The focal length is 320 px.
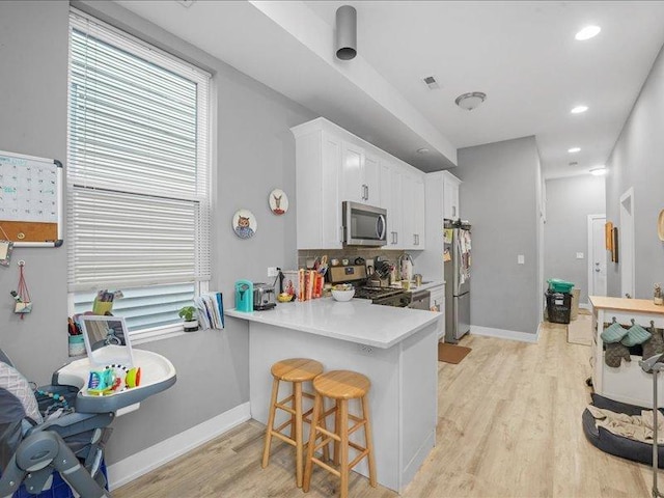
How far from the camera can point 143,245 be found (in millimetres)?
2098

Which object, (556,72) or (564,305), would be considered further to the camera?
(564,305)

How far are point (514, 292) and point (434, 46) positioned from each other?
3681mm

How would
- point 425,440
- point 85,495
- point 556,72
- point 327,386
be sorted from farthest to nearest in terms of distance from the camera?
point 556,72 > point 425,440 > point 327,386 > point 85,495

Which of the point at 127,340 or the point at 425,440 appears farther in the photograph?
the point at 425,440

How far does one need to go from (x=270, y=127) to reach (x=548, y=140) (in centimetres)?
441

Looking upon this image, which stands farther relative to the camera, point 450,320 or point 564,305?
point 564,305

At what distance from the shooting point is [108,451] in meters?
1.83

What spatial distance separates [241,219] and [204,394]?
1.29m

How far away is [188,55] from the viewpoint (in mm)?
2240

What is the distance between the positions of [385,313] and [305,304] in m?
0.76

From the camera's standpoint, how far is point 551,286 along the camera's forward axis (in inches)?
242

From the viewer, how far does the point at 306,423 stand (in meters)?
2.20

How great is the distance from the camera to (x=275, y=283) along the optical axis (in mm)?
2852

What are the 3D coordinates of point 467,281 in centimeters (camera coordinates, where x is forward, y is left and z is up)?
(505, -211, -51)

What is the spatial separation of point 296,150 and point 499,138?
11.2ft

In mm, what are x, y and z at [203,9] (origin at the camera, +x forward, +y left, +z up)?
(1915, 756, 1411)

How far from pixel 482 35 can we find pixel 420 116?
1435 mm

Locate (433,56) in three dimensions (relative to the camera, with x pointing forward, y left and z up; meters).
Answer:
(2.79, -0.87, 1.65)

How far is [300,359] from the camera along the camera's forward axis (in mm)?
2127

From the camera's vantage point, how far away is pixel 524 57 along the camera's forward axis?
9.18 feet

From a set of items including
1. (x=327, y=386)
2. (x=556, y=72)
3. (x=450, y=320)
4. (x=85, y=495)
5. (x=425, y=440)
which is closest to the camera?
(x=85, y=495)

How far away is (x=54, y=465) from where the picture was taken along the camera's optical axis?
46.4 inches
